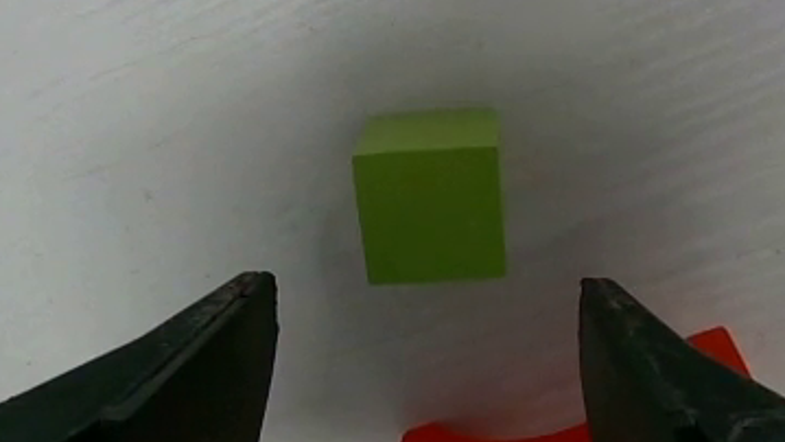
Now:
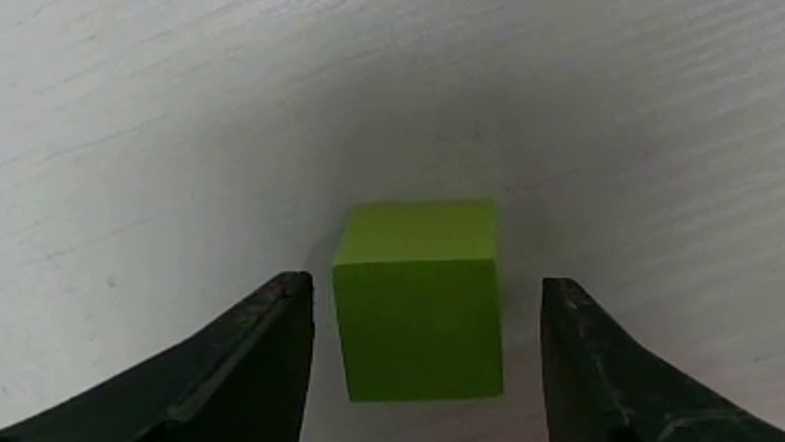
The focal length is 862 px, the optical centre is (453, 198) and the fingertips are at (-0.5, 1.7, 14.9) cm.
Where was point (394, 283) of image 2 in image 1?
[406, 174]
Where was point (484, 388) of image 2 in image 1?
[491, 268]
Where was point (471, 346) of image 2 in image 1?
[477, 229]
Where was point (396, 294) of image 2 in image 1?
[408, 184]
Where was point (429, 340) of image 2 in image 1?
[440, 226]
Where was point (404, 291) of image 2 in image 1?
[416, 181]
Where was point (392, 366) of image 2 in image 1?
[408, 249]
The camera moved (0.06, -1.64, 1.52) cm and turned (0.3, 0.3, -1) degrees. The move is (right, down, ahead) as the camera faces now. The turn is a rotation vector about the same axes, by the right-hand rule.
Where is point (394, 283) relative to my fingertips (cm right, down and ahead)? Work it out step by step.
Match in image 1: (406, 174)
Lens distortion: small
Without the rotation = (406, 174) rotated by (-0.3, -0.3, 1) degrees = (402, 178)
Parallax in y = 178 − 283 = -105 px
Pixels from centre = 178 − 198 = -20 px
Depth = (focal length × move down − pixels from centre × move ahead) ÷ parallax = (862 × (-1.64) − (-20) × 1.52) ÷ (-105) = (-1413.68 − (-30.4)) ÷ (-105) = -1383.28 ÷ (-105) = 13.2 cm
Right of the camera = (x − centre x) × depth ÷ focal length = (394 − 453) × 13.2 ÷ 862 = -0.9 cm
Down from the camera = (y − centre y) × depth ÷ focal length = (283 − 198) × 13.2 ÷ 862 = 1.3 cm
Offset = (right, down, depth) − fingertips = (-0.9, 1.3, 13.2) − (-0.5, 1.7, 14.9) = (-0.4, -0.4, -1.7) cm
If I closed now, would that point be between the fingertips? maybe
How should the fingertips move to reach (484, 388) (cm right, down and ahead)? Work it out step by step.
Match in image 1: (491, 268)
Lens distortion: small
Without the rotation = (491, 268) rotated by (-0.3, -0.3, 1) degrees = (485, 273)
Parallax in y = 273 − 388 = -115 px
Pixels from centre = 273 − 198 = 75 px
Depth = (focal length × move down − pixels from centre × move ahead) ÷ parallax = (862 × (-1.64) − 75 × 1.52) ÷ (-115) = (-1413.68 − 114) ÷ (-115) = -1527.68 ÷ (-115) = 13.3 cm
Right of the camera = (x − centre x) × depth ÷ focal length = (484 − 453) × 13.3 ÷ 862 = 0.5 cm
Down from the camera = (y − centre y) × depth ÷ focal length = (388 − 198) × 13.3 ÷ 862 = 2.9 cm
Offset = (right, down, depth) − fingertips = (0.5, 2.9, 13.3) − (-0.5, 1.7, 14.9) = (1.0, 1.2, -1.6) cm
If I closed now, would that point be between the fingertips? yes
